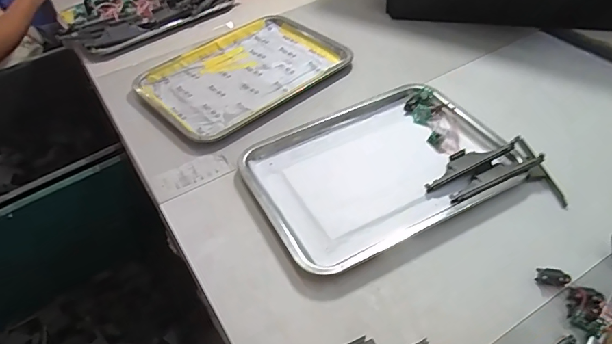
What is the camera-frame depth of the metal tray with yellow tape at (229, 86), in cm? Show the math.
Edges: (133, 89), (351, 53)
Actual span across the line of sight ~ 40.8 cm
Apparent span = sqrt((351 - 133)**2 + (89 - 53)**2) = 221 px
Focal length ~ 430 px
Depth = focal length * actual span / apparent span = 430 * 40.8 / 221 = 79.4 cm
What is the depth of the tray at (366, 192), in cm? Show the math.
Edges: (286, 249), (505, 141)
Actual span across the line of sight ~ 35.1 cm
Apparent span = sqrt((505 - 286)**2 + (249 - 141)**2) = 244 px
Depth = focal length * actual span / apparent span = 430 * 35.1 / 244 = 61.9 cm
